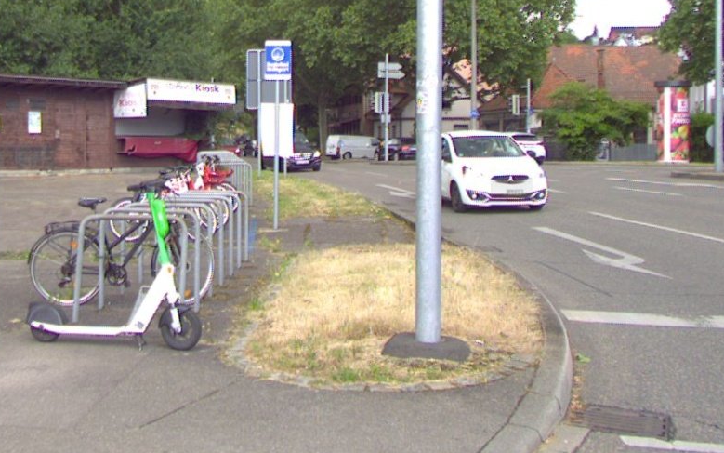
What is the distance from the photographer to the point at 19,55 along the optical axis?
26.3 metres

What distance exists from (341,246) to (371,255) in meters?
1.38

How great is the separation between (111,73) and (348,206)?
16200 mm

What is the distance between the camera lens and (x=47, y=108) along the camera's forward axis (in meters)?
25.8

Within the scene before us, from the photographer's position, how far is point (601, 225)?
15358mm

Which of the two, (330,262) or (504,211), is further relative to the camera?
(504,211)

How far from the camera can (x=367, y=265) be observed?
1010 centimetres

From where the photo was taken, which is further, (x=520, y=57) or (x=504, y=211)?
(x=520, y=57)

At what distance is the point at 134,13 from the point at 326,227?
19.9m

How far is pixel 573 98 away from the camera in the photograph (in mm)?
57476

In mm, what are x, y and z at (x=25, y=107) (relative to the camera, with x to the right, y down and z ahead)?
(-9554, -3204, 25152)

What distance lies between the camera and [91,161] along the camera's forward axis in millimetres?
27255

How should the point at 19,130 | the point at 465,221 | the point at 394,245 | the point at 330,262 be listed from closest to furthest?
the point at 330,262
the point at 394,245
the point at 465,221
the point at 19,130

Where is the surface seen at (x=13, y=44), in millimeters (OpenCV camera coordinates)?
(-10343, -5215, 26069)

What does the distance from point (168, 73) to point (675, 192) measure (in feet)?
50.4

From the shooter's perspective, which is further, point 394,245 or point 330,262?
point 394,245

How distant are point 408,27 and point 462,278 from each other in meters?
46.9

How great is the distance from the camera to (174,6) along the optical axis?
30.7 metres

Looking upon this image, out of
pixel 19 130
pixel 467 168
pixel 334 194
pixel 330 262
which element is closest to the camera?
pixel 330 262

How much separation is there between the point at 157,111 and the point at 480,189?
14.6 meters

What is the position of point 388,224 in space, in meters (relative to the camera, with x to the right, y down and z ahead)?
(0.39, -0.04, 15.61)

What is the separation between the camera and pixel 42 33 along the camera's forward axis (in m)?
26.2

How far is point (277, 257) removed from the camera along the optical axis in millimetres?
11942
